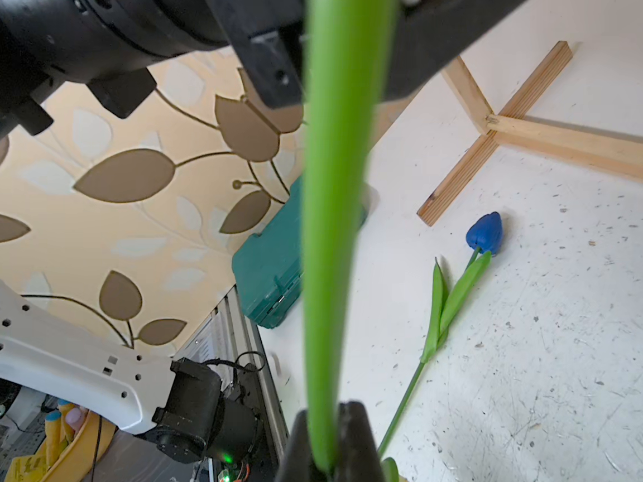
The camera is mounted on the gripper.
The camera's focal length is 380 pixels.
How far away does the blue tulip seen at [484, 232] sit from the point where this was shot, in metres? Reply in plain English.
The distance from the camera to the blue tulip seen at [484, 232] is 0.379 m.

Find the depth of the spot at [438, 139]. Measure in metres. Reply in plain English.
The spot at [438, 139] appears at a camera distance of 0.554 m.

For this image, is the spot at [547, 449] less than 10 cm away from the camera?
No.

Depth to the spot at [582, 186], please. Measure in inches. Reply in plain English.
From the viewpoint of this photo, the spot at [582, 186] is 14.3 in away.

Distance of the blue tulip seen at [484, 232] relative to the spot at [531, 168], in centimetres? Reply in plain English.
The estimated distance from the blue tulip seen at [484, 232] to the spot at [531, 168] is 10.4 cm.

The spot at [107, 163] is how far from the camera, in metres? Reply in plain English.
The estimated depth of the spot at [107, 163] from the camera is 0.604 m.

